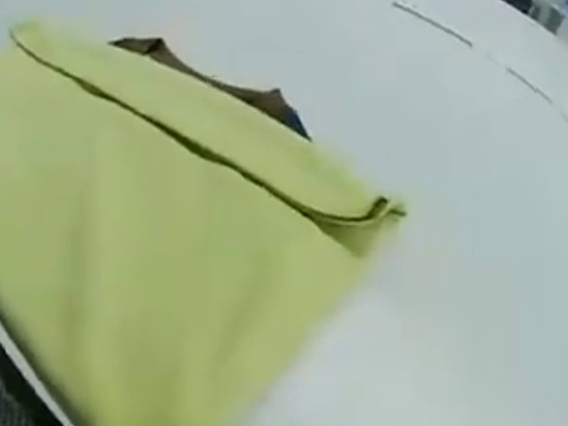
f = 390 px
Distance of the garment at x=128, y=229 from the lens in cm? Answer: Roughly 16.5 centimeters
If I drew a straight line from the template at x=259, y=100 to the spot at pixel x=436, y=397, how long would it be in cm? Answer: Roughly 19.5 centimeters
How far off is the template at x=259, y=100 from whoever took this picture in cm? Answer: Roughly 24.5 centimeters
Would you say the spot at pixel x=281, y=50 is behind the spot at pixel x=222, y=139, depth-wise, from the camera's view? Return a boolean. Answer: True
